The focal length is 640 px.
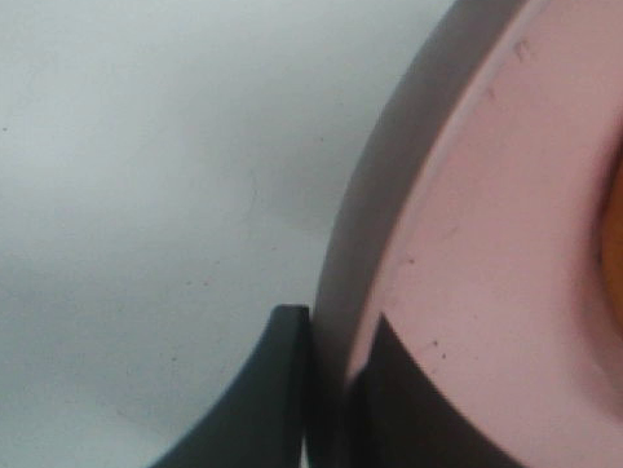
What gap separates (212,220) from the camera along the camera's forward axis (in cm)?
25.7

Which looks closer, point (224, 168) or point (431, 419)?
point (431, 419)

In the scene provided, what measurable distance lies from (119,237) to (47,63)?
0.067 metres

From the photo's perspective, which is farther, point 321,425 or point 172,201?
point 172,201

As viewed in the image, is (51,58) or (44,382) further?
(44,382)

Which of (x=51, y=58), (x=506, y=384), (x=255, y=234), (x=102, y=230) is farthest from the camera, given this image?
(x=255, y=234)

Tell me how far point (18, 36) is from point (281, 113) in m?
0.096

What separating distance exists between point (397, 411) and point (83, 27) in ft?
0.583

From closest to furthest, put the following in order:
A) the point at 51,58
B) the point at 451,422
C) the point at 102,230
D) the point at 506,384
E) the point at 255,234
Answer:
the point at 451,422
the point at 506,384
the point at 51,58
the point at 102,230
the point at 255,234

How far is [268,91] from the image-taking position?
0.249 m

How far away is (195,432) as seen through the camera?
3.09 inches

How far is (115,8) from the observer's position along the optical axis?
0.212 m

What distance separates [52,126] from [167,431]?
0.139 metres

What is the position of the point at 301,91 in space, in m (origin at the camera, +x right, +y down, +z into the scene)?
(-0.004, -0.057, 0.256)

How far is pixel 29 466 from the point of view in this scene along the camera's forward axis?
0.257 metres

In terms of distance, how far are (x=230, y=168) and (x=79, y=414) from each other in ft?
0.365

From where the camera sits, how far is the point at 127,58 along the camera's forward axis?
21.9 centimetres

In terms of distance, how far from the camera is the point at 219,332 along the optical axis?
0.912 ft

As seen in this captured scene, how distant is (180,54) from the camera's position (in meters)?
0.227

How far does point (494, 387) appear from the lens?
0.132 metres

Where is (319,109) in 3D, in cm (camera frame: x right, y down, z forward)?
(0.3, -5.1, 26.3)

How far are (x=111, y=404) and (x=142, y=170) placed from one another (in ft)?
0.316

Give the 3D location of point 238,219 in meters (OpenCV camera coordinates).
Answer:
(-0.030, -0.006, 0.263)
